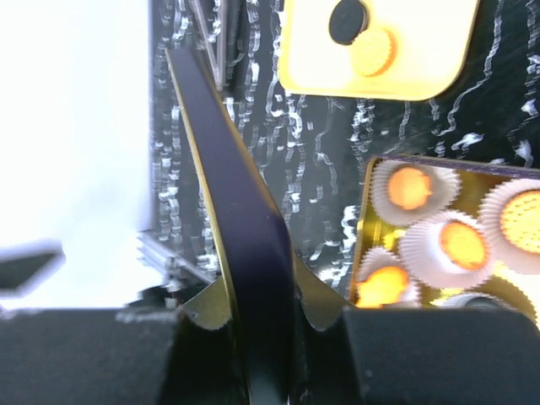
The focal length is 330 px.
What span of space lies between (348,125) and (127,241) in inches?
26.13

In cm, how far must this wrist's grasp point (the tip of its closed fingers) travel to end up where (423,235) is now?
21.7

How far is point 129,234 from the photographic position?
0.828 metres

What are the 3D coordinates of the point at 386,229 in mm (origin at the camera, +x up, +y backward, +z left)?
(-24, -332, -114)

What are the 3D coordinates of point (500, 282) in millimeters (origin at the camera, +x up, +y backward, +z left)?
(-63, -269, -187)

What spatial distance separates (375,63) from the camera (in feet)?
1.093

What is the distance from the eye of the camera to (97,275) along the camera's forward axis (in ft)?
2.626

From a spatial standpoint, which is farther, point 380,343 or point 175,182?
point 175,182

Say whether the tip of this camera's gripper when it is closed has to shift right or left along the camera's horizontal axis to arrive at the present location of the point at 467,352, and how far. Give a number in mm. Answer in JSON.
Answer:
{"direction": "right", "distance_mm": 20}

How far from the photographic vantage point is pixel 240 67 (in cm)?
50.0

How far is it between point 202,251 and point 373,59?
1.505ft

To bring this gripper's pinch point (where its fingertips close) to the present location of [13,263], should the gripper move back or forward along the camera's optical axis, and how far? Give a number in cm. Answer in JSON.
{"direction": "forward", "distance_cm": 4.7}

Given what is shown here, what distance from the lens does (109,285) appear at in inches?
32.58

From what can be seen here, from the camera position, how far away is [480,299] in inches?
10.75

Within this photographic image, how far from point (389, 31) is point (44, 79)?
0.643 m

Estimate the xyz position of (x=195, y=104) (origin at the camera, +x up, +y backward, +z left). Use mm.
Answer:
(33, -106, 25)

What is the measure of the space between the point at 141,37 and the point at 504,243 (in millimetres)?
776

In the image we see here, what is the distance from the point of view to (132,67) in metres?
0.732

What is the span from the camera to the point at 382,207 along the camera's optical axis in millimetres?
330

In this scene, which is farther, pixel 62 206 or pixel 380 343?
pixel 62 206

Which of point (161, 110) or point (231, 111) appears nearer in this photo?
point (231, 111)

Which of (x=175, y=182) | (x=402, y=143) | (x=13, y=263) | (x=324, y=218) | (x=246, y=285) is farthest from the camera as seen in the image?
(x=175, y=182)

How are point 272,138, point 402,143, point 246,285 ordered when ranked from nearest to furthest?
point 246,285, point 402,143, point 272,138

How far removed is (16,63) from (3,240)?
0.342m

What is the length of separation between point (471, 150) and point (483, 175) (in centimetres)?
3.4

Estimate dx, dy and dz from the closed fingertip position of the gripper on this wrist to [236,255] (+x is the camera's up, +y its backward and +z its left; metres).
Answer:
(0.010, 0.084, 0.005)

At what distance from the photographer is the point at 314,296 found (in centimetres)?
8.4
